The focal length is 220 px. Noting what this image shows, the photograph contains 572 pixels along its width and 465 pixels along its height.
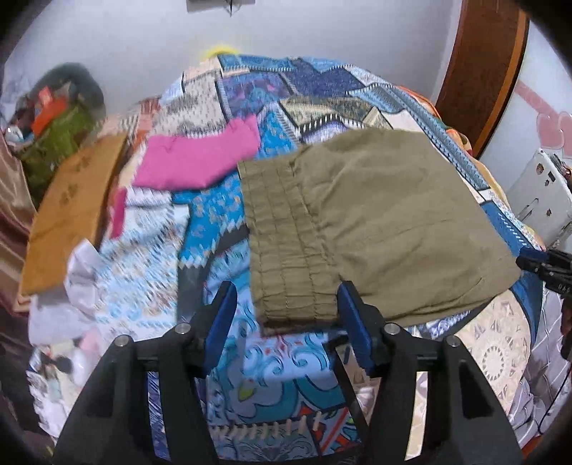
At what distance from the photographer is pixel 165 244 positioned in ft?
0.883

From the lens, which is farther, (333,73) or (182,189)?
(333,73)

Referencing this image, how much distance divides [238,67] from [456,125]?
215.8cm

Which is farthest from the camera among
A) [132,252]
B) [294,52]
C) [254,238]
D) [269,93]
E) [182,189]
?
[294,52]

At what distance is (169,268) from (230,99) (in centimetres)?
48.8

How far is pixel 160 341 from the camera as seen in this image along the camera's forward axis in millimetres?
64

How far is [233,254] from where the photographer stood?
206 millimetres

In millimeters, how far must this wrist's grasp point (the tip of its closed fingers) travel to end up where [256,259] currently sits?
29

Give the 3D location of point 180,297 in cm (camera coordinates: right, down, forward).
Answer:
(-12.5, 7.8, 22.6)

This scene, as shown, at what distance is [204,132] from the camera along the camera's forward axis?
45.5cm

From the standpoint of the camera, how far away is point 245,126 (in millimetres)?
388

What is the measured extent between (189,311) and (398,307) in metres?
0.208

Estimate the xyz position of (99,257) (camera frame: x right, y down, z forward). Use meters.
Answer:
(-0.238, 0.035, 0.201)

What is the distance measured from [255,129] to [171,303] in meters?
0.325

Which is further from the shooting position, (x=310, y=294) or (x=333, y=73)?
(x=333, y=73)

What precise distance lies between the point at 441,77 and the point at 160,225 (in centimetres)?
263.1

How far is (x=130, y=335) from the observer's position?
0.176 meters

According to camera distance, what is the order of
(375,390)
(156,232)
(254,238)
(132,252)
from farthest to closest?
(156,232), (132,252), (254,238), (375,390)

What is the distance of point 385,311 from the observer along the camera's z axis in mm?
124

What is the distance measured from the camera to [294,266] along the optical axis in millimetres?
139

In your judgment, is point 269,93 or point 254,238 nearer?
point 254,238

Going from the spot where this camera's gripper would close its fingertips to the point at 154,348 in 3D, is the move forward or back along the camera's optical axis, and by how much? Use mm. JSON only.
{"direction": "back", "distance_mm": 67}

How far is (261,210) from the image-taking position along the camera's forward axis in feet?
0.575

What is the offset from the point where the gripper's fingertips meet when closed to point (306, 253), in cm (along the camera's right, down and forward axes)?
(1.3, -1.9, 1.4)

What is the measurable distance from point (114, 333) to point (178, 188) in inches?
10.03

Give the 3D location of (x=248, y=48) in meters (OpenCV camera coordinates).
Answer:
(-0.249, -1.177, 1.042)

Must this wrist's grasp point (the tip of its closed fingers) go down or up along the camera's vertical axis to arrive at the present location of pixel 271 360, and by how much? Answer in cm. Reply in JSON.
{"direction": "down", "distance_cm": 5.6}
